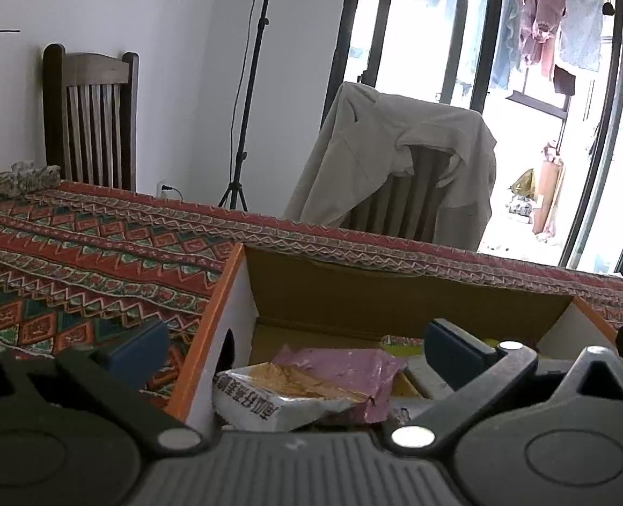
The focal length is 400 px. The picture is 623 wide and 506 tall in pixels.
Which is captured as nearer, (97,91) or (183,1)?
(97,91)

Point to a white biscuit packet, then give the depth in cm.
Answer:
[280, 395], 18.9 cm

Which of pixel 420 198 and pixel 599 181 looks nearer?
pixel 420 198

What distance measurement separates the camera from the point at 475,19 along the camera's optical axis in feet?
5.573

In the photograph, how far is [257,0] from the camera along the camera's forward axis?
4.613ft

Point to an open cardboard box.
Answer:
(409, 296)

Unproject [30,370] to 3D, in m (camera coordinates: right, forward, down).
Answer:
(-0.064, 0.073, 0.029)

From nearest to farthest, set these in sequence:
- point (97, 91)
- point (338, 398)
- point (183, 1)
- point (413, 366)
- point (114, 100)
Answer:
point (338, 398) → point (413, 366) → point (97, 91) → point (114, 100) → point (183, 1)

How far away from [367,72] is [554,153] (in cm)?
275.5

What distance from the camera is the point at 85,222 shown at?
17.44 inches

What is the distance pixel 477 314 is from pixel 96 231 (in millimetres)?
424

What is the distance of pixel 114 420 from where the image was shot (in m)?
0.065

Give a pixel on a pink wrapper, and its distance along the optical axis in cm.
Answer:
[344, 363], 25.8 cm

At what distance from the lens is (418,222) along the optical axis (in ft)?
3.790

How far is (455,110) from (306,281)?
947 millimetres

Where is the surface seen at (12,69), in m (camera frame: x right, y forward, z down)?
(-0.521, 0.498, -0.310)

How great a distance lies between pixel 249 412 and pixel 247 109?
5.049ft

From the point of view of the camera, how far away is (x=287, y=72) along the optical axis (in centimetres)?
168.2

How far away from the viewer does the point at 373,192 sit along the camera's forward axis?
1.115m

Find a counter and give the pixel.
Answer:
(49,275)

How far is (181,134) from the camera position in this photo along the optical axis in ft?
5.197
